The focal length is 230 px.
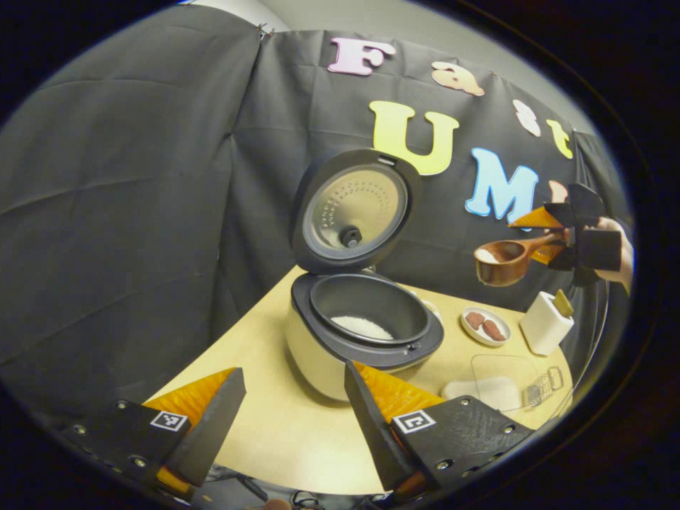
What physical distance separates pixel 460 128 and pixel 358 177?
724mm

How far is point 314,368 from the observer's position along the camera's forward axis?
304mm

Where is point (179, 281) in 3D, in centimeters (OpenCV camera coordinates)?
(-58.4, 11.1, 67.4)

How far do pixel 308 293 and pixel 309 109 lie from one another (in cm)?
81.5

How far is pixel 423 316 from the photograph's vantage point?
38.6 cm

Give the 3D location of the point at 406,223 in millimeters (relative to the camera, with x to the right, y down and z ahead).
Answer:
(144, -75, 464)

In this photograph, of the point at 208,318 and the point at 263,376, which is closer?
the point at 263,376

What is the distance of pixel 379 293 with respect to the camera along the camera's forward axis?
48.7 centimetres

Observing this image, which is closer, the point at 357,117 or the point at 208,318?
the point at 357,117

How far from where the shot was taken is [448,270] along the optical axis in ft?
2.894

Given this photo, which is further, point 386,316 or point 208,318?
point 208,318

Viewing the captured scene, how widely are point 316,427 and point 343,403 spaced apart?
2.98 inches

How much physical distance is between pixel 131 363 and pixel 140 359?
48mm

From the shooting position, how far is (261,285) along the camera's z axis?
1014 millimetres

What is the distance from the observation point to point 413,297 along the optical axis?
1.434 feet

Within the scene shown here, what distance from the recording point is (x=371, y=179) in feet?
1.199

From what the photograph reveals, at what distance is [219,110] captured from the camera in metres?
0.625

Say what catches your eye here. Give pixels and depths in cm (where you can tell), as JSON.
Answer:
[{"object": "rice cooker", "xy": [338, 354], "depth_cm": 26.6}, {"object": "wooden spoon", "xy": [505, 261]}, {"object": "white chopstick holder", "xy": [544, 322]}]
